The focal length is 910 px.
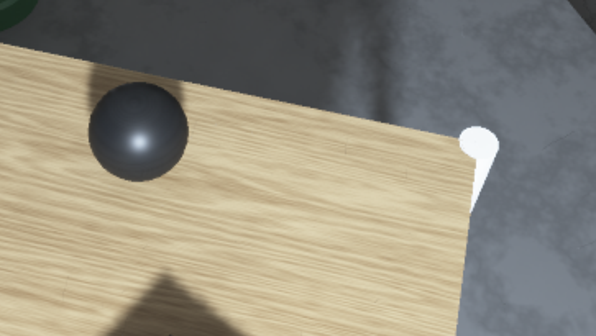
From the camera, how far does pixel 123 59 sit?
0.836m

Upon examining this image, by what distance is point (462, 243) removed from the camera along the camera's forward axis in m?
0.392

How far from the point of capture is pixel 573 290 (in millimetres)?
737

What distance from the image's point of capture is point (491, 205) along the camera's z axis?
30.50 inches

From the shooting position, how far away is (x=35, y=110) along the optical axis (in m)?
0.415
